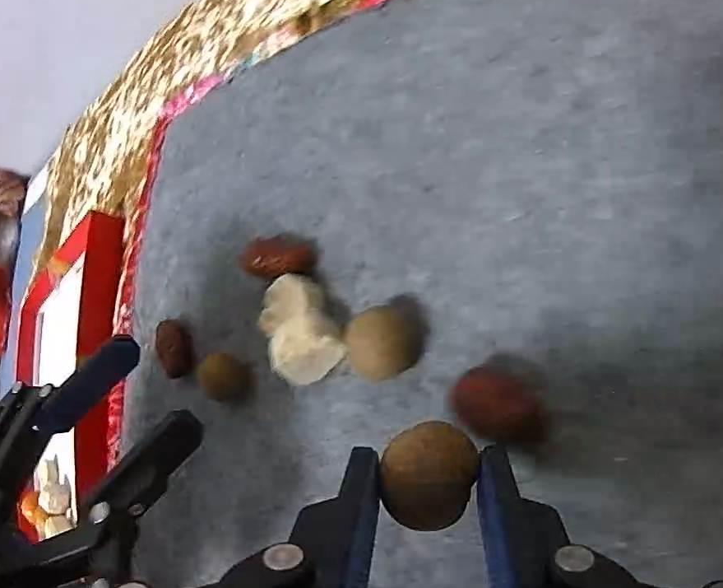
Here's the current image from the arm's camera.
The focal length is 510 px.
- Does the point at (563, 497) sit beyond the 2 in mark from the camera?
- Yes.
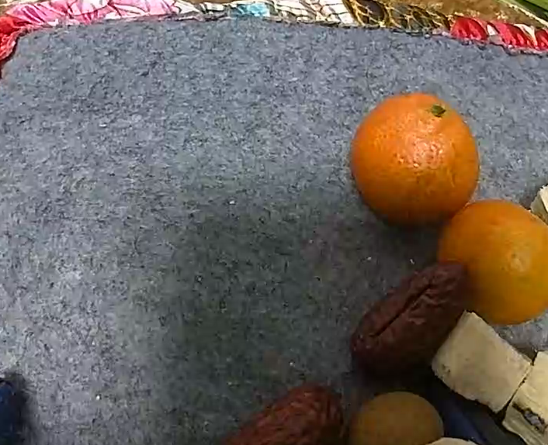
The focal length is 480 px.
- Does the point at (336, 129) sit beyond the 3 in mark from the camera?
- Yes.
